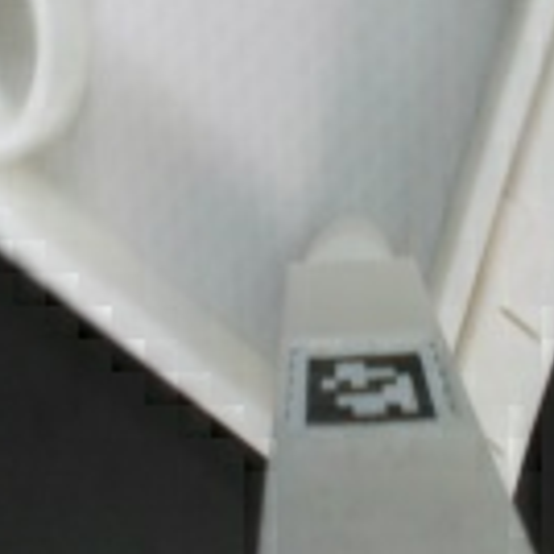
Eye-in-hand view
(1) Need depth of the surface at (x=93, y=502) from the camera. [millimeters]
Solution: 215 millimeters
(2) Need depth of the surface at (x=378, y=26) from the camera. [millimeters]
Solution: 189 millimeters
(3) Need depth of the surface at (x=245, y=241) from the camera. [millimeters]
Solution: 200 millimeters
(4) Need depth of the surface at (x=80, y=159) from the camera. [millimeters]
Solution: 203 millimeters
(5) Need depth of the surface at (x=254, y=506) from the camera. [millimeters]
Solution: 210 millimeters
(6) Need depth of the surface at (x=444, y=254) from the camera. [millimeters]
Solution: 180 millimeters
